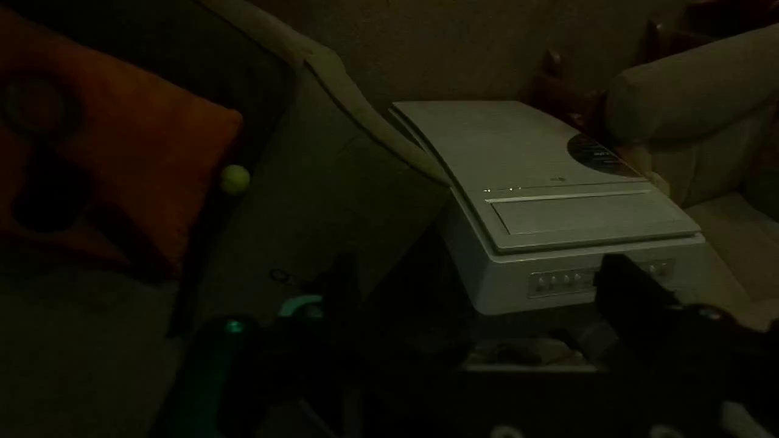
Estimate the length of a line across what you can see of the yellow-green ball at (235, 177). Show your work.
True span ≈ 6.1 cm
Opposite edges: (235, 165), (235, 194)
Apparent span = 194 − 165 = 29 px
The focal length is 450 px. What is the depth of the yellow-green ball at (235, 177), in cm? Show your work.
Distance from the camera = focal length × true span ÷ apparent span = 450 × 6.1 ÷ 29 = 94.7 cm
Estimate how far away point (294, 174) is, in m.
0.803
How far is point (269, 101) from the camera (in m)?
0.882
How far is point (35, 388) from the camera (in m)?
0.696
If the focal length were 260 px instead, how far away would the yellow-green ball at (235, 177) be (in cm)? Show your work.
Distance from the camera = focal length × true span ÷ apparent span = 260 × 6.1 ÷ 29 = 54.7 cm
